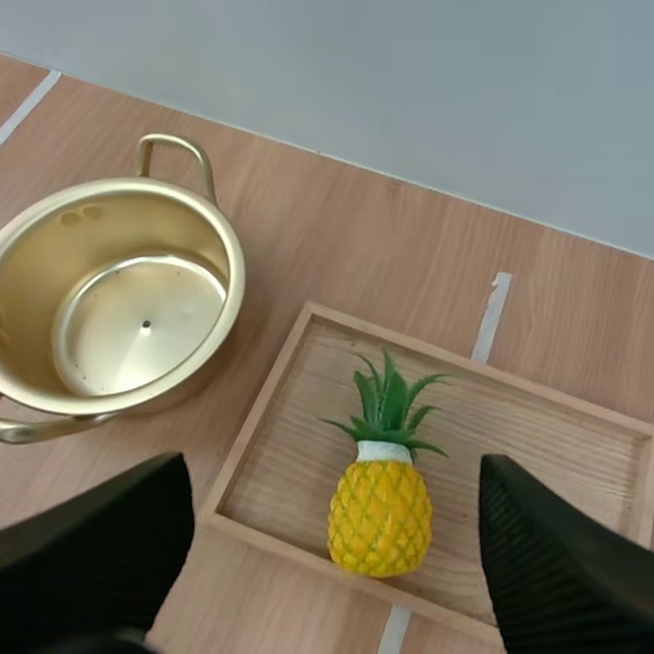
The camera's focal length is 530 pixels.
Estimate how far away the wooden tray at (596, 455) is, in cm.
33.0
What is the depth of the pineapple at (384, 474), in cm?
29.3
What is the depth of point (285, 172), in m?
0.457
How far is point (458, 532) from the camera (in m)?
0.332
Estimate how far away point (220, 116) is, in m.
0.469
